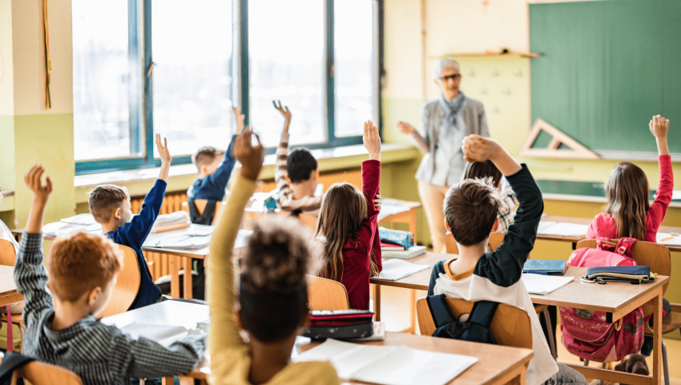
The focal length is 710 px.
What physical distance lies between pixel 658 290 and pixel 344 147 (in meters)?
4.14

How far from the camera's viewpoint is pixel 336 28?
6348 mm

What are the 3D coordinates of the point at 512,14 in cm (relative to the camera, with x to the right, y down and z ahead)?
(142, -146, 582)

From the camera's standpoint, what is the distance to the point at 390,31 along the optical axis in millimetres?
6746

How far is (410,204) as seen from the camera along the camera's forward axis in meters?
4.82

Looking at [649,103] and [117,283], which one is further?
[649,103]

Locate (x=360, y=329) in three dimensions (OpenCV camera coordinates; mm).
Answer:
(53, 357, 1841)

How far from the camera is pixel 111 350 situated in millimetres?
1547

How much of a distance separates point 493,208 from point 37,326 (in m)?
1.19

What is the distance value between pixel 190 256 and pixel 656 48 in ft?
12.4

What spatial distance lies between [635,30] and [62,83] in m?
3.97

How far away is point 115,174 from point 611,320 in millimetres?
3194

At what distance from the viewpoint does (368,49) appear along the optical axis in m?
6.75

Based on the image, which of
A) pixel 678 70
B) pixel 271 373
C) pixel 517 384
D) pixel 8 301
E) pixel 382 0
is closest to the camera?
pixel 271 373

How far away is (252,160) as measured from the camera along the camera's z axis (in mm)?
1229

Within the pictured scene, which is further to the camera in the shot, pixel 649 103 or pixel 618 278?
pixel 649 103

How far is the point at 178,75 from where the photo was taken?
498 centimetres

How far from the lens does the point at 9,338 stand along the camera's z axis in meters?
3.12

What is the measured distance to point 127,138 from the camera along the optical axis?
4715 mm

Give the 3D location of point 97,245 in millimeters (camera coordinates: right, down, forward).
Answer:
(-547, 120, 1586)

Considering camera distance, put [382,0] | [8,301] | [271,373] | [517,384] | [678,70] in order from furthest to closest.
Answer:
[382,0]
[678,70]
[8,301]
[517,384]
[271,373]

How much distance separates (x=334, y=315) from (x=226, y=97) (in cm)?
377

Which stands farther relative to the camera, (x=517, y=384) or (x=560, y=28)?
(x=560, y=28)
